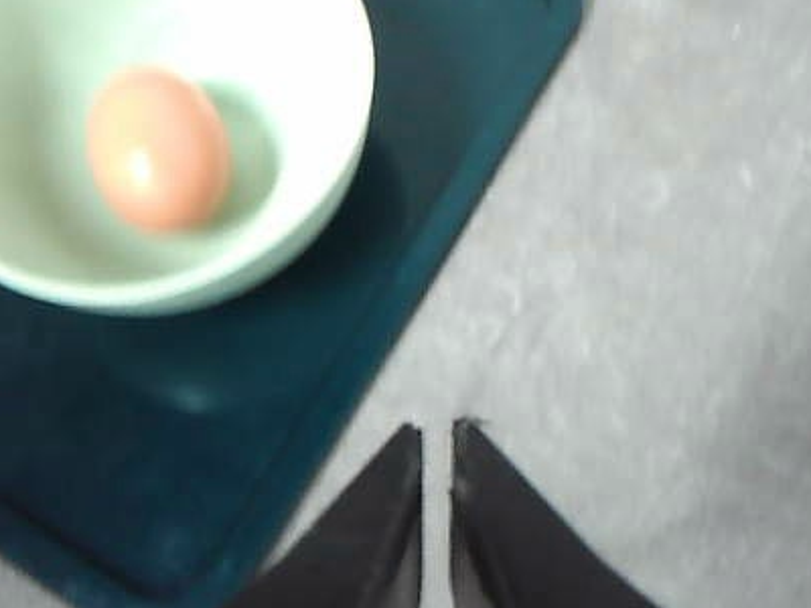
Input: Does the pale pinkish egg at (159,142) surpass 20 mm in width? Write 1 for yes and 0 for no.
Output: 1
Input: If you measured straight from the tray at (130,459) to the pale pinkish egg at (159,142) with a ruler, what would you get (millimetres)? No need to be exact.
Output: The pale pinkish egg at (159,142) lies at a distance from the tray at (130,459) of about 96 mm.
